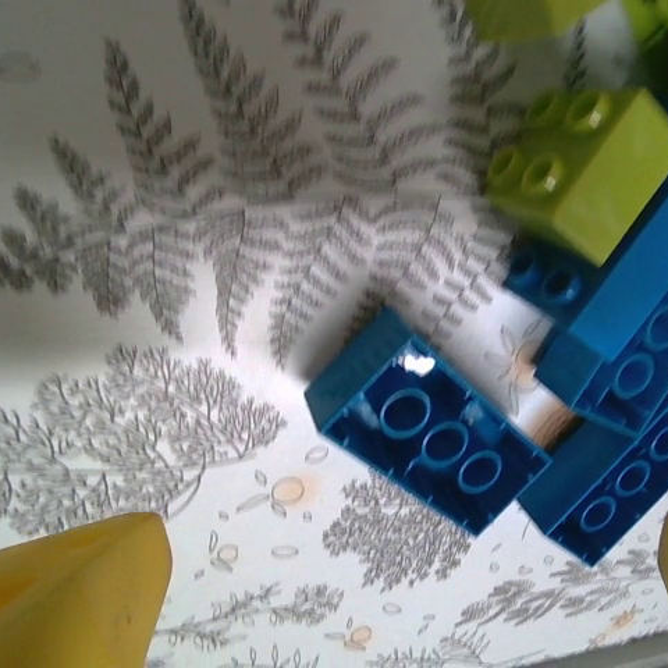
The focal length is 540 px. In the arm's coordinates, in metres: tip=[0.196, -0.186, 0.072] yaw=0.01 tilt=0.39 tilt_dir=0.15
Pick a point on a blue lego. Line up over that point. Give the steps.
Blue lego: pixel (388, 400)
Spot straight below the gripper: (349, 421)
Gap right in the image ≈ 0.009 m
Gap up in the image ≈ 0.005 m
Image right, in the arm's axes = (cos(yaw), sin(yaw)) = (cos(0.01), sin(0.01)) = (1.000, 0.010)
Image up, in the arm's axes = (-sin(yaw), cos(yaw)) = (-0.010, 1.000)
Move = gap right × image right + gap up × image up = 0.009 × (1.000, 0.010) + 0.005 × (-0.010, 1.000) = (0.009, 0.005) m
New position = tip + move = (0.196, -0.186) + (0.009, 0.005) = (0.205, -0.181) m
Length of the move = √(0.009² + 0.005²) = 0.010 m
Lined up to begin with (within 0.02 m)? 0.010 < 0.02, so yes
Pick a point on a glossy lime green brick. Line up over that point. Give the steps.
Glossy lime green brick: pixel (596, 153)
Spot straight below the gripper: (349, 421)
Gap right in the image ≈ 0.052 m
Gap up in the image ≈ 0.058 m
Image right, in the arm's axes = (cos(yaw), sin(yaw)) = (cos(0.01), sin(0.01)) = (1.000, 0.010)
Image up, in the arm's axes = (-sin(yaw), cos(yaw)) = (-0.010, 1.000)
Move = gap right × image right + gap up × image up = 0.052 × (1.000, 0.010) + 0.058 × (-0.010, 1.000) = (0.051, 0.059) m
New position = tip + move = (0.196, -0.186) + (0.051, 0.059) = (0.247, -0.127) m
Length of the move = √(0.051² + 0.059²) = 0.078 m
Lined up to begin with (within 0.02 m)? 0.078 ≥ 0.02, so no
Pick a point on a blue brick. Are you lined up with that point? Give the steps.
Blue brick: pixel (608, 476)
Spot straight below the gripper: (349, 421)
Gap right in the image ≈ 0.083 m
Gap up in the image ≈ -0.041 m
Image right, in the arm's axes = (cos(yaw), sin(yaw)) = (cos(0.01), sin(0.01)) = (1.000, 0.010)
Image up, in the arm's axes = (-sin(yaw), cos(yaw)) = (-0.010, 1.000)
Move = gap right × image right + gap up × image up = 0.083 × (1.000, 0.010) + (-0.041) × (-0.010, 1.000) = (0.083, -0.040) m
New position = tip + move = (0.196, -0.186) + (0.083, -0.040) = (0.279, -0.226) m
Length of the move = √(0.083² + (-0.040)²) = 0.092 m
Lined up (within 0.02 m)? 0.092 ≥ 0.02, so no
